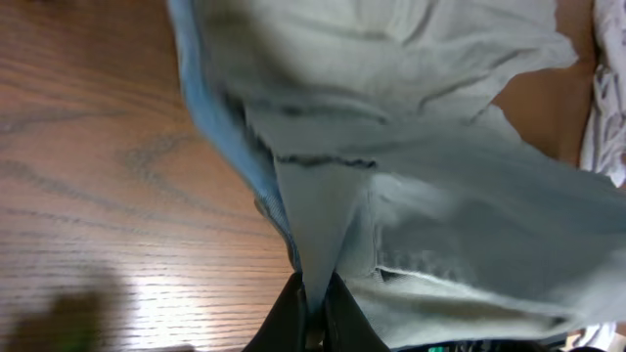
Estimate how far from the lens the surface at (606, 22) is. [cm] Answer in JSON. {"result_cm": 52.2}
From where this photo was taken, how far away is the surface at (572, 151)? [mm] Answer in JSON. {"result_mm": 531}
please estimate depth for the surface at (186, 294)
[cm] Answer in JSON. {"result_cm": 26.2}
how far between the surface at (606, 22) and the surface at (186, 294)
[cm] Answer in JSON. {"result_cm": 73.5}
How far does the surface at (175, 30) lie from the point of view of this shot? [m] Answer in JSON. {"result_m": 0.244}
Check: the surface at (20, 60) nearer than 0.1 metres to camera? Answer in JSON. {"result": false}
